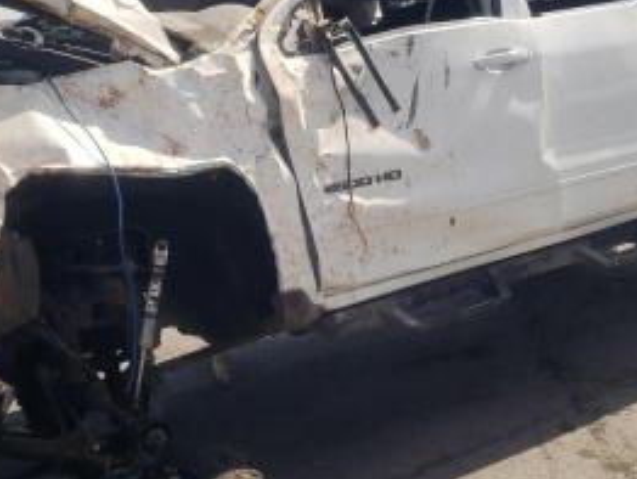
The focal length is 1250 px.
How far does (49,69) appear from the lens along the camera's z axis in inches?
149

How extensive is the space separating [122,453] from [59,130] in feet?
3.46

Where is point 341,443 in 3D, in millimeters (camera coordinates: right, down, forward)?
(92, 829, 5087)

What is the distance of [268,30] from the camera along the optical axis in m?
4.14

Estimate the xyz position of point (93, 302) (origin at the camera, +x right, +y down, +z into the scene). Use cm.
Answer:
(-72, 20, 396)

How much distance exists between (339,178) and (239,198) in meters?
0.36

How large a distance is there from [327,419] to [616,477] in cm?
139

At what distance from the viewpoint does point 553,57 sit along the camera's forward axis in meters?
4.98

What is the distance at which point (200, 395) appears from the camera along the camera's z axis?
19.4ft

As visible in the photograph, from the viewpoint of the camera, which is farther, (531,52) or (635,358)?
(635,358)

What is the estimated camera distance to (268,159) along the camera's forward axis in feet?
13.2

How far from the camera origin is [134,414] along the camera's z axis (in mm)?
3890

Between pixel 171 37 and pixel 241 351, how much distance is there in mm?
2829

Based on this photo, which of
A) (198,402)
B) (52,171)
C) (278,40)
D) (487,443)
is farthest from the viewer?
(198,402)

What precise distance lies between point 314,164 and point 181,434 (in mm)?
1758

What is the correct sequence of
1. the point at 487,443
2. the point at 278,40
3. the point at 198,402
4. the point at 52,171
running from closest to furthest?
the point at 52,171
the point at 278,40
the point at 487,443
the point at 198,402

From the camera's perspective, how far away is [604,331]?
252 inches

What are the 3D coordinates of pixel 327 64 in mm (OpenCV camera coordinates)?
(28, -598, 4255)

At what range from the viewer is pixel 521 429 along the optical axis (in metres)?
5.07

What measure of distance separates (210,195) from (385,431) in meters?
1.57

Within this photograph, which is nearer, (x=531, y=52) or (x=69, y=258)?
(x=69, y=258)

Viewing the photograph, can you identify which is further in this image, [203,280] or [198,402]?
[198,402]

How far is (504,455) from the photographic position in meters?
4.78
